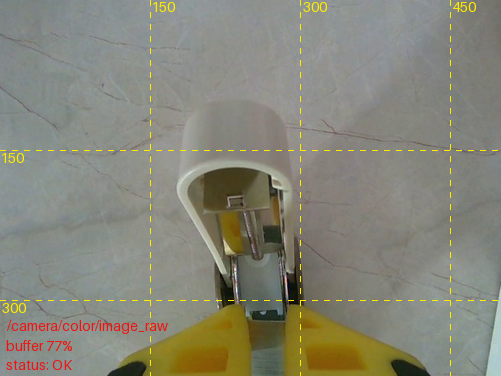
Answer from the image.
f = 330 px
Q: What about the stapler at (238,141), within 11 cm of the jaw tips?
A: yes
